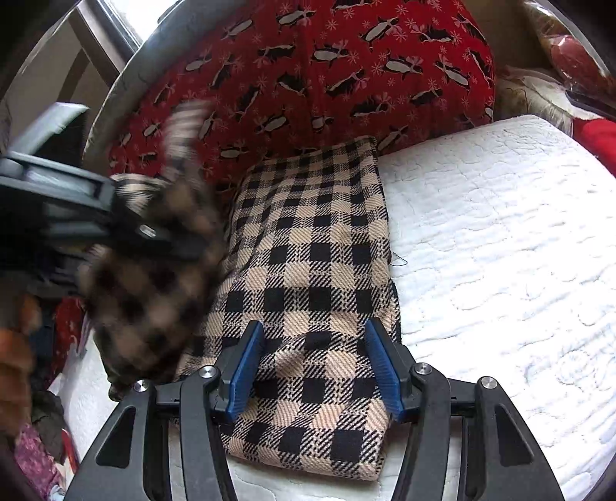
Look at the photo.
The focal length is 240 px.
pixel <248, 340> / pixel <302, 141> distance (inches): 12.4
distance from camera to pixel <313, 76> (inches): 9.9
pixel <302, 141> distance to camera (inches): 12.9
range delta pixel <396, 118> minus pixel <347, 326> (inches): 5.8
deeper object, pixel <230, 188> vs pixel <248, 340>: pixel <230, 188>
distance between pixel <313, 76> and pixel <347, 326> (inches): 12.5
